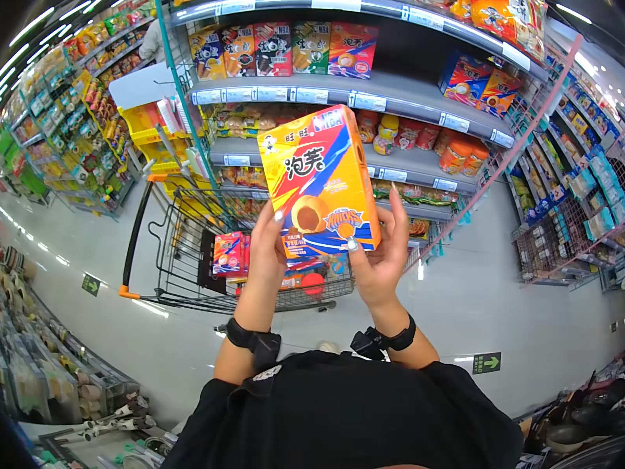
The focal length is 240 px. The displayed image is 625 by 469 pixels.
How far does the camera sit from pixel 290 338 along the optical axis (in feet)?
4.543

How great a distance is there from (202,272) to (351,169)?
0.760 meters

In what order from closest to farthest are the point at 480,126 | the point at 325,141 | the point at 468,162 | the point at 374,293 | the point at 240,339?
the point at 325,141, the point at 374,293, the point at 240,339, the point at 480,126, the point at 468,162

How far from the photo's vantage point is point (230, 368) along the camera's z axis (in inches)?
12.13

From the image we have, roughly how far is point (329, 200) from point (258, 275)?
0.130 meters

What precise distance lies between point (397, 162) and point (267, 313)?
640mm

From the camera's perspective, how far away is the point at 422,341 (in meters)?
0.335

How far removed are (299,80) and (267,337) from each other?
1.930 feet

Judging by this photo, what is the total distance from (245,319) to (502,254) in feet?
6.866

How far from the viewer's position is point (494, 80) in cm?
43.2

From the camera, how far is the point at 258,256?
29.1 centimetres

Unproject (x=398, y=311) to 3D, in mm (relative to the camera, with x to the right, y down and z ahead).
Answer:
(115, 104, 299)

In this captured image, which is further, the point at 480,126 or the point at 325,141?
the point at 480,126

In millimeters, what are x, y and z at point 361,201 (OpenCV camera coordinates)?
(50, -34, 242)

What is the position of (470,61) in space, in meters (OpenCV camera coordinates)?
(0.419, -0.469, 0.414)

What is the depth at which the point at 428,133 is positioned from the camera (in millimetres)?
719

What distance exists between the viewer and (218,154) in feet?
2.465

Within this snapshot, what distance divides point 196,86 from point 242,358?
2.265 feet

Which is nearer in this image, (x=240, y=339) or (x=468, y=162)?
(x=240, y=339)

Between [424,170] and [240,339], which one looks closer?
[240,339]

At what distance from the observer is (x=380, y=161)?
737 millimetres

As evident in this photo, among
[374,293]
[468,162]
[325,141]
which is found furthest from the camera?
[468,162]

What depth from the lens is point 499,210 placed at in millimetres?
1729
